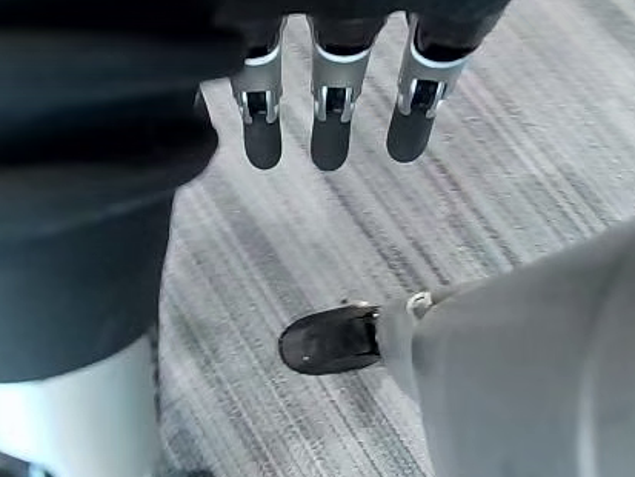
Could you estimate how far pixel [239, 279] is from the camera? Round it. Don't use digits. fifty-two centimetres
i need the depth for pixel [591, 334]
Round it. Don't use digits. eight centimetres
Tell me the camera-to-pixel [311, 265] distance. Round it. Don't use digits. fifty-three centimetres
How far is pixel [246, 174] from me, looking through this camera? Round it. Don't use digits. fifty-five centimetres
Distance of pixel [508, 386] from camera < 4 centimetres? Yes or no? no
